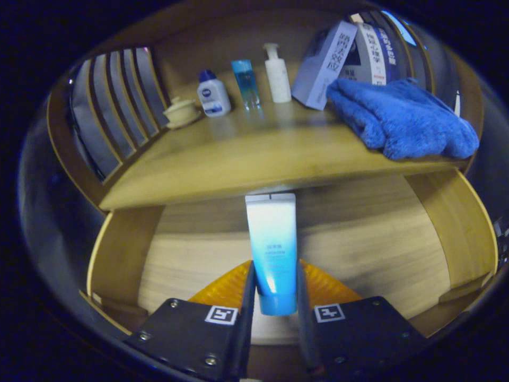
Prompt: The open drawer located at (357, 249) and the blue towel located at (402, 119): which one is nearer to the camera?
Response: blue towel

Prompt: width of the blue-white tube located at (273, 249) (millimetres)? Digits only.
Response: 38

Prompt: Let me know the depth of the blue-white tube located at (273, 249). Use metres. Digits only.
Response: 0.137

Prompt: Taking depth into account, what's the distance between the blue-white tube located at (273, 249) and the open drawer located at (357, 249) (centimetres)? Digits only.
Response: 14.3

